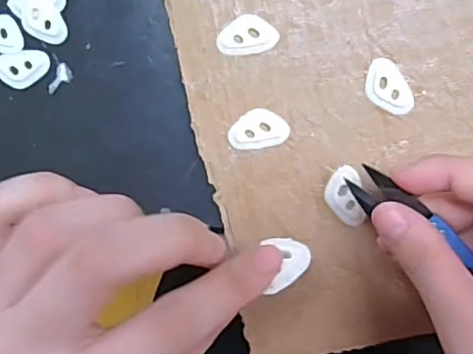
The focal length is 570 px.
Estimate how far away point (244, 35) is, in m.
0.242
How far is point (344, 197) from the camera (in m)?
0.246
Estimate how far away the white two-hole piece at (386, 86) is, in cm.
24.4
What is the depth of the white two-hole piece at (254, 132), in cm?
24.7
